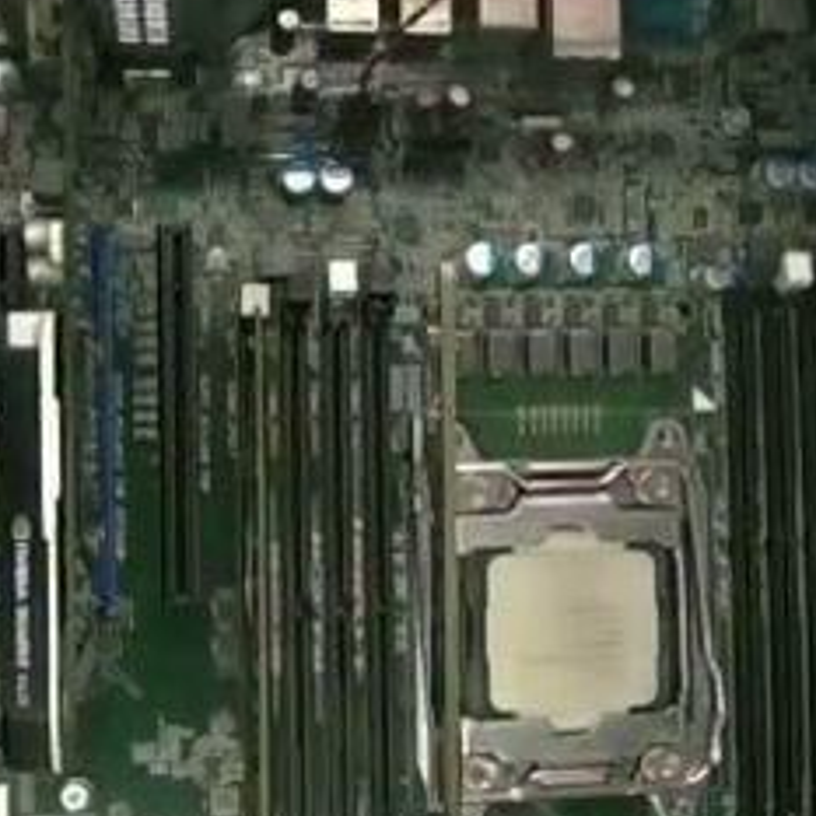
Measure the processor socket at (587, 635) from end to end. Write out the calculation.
Actual size ≈ 8.2 cm
Edge pixels: (578, 464), (596, 793)
Size in pixels = √((596 - 578)² + (793 - 464)²) = 329 px
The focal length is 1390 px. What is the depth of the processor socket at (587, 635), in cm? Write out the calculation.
Depth = focal length × actual size / size in pixels = 1390 × 8.2 / 329 = 34.6 cm
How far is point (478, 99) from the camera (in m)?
0.353
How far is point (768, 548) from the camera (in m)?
0.356
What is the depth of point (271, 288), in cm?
34.1
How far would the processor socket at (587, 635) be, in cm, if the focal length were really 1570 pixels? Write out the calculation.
Depth = focal length × actual size / size in pixels = 1570 × 8.2 / 329 = 39.1 cm
